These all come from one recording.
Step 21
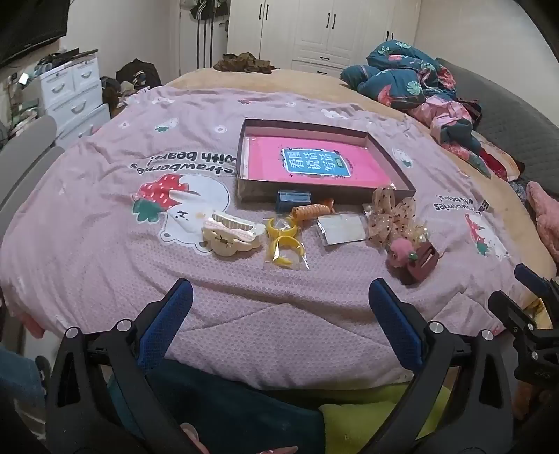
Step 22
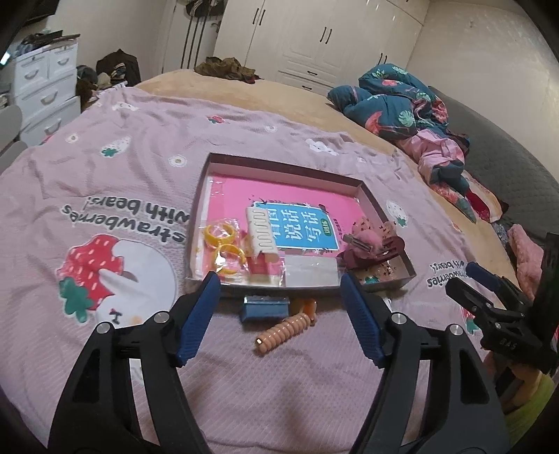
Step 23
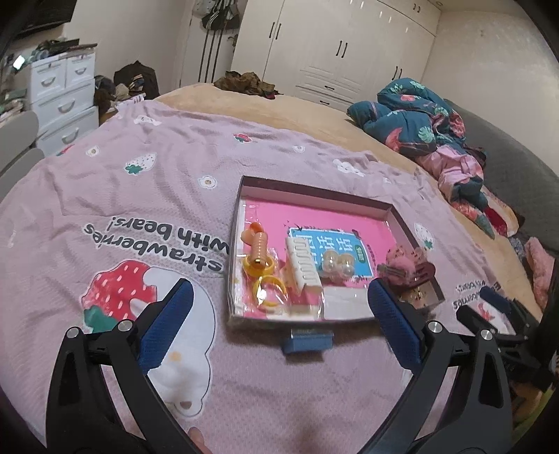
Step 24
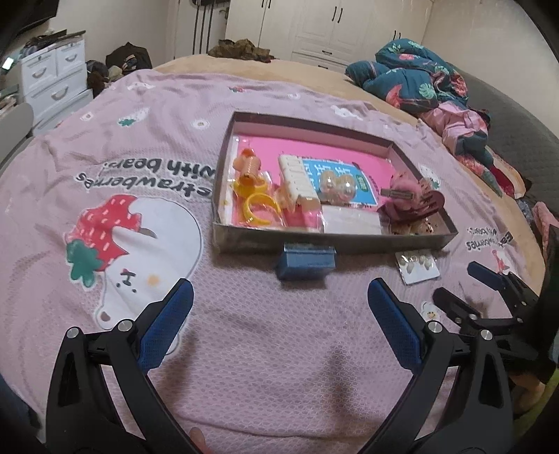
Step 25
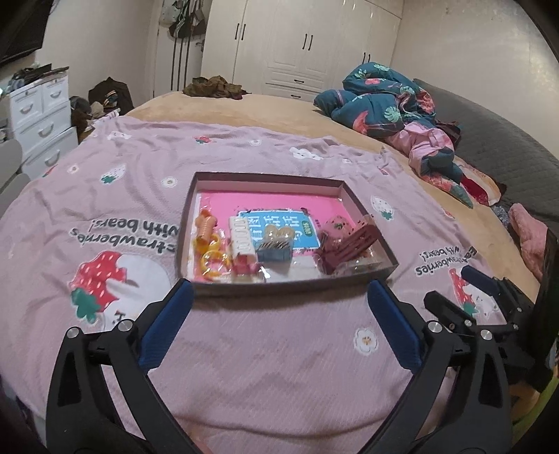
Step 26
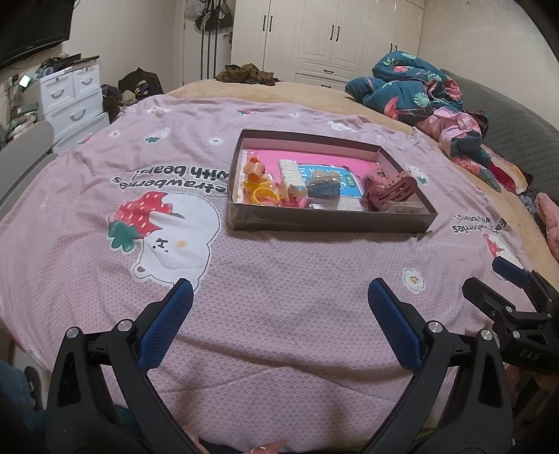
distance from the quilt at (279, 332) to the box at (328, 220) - 0.14 meters
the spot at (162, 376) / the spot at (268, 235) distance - 0.18 meters
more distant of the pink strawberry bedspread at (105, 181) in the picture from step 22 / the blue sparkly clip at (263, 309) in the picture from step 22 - The pink strawberry bedspread
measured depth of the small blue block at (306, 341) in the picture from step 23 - 0.17 meters
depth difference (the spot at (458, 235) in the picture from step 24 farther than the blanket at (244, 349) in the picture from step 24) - 0.14 meters
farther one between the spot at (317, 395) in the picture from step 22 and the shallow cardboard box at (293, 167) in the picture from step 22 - The shallow cardboard box at (293, 167) in the picture from step 22
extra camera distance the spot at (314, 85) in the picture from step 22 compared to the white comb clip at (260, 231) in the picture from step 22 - 1.99 meters
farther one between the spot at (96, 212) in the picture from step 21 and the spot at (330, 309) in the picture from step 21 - The spot at (96, 212) in the picture from step 21
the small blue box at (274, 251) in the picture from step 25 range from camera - 0.26 meters
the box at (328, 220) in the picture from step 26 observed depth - 0.24 meters
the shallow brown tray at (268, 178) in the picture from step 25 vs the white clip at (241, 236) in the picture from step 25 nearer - The white clip
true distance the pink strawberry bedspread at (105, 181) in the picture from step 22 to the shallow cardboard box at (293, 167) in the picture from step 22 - 0.32 meters
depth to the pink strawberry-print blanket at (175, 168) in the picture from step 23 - 0.35 meters
